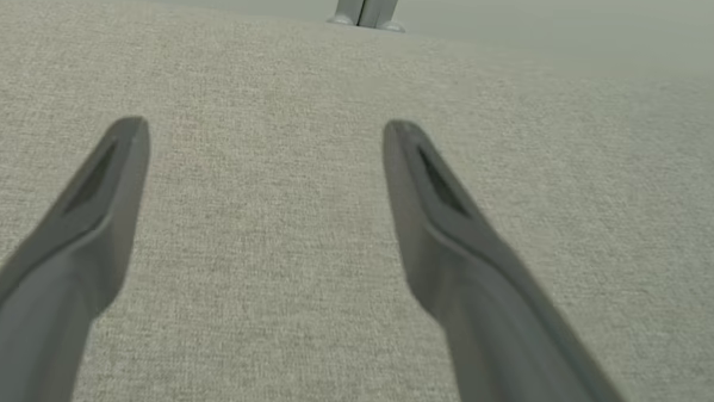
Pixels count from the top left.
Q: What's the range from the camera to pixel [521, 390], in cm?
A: 6.9 centimeters
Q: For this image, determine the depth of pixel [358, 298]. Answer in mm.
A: 231 millimeters
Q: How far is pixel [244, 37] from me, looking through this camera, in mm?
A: 369 millimeters
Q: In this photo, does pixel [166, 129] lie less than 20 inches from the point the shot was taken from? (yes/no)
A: Yes
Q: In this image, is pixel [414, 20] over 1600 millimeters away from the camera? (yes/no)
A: No
